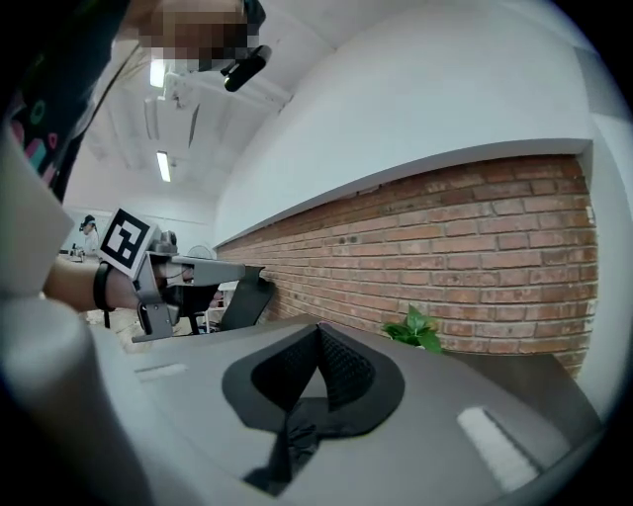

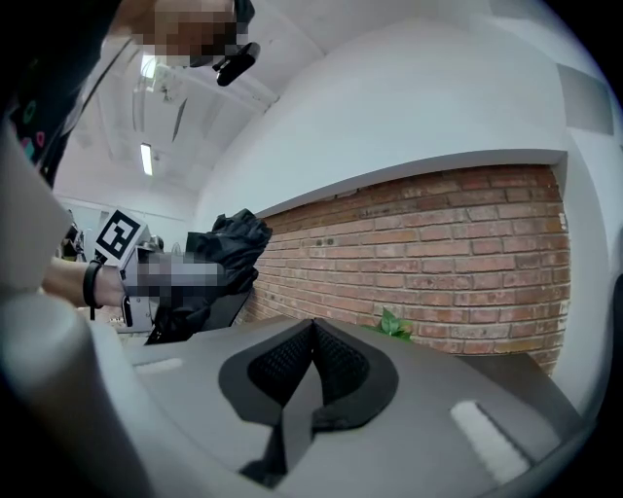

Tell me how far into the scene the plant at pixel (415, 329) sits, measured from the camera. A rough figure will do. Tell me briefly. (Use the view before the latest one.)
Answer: Roughly 33 centimeters.
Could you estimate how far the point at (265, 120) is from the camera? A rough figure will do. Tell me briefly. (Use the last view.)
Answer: Roughly 116 centimeters.
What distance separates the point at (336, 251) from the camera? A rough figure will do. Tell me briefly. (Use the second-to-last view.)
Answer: 77 centimeters or so.
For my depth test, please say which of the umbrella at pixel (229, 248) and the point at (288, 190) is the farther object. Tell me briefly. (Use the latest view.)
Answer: the point at (288, 190)
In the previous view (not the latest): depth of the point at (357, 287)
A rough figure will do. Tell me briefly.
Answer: 67 centimeters.
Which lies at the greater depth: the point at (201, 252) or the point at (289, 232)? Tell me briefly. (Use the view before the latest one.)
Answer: The point at (201, 252) is the farther one.
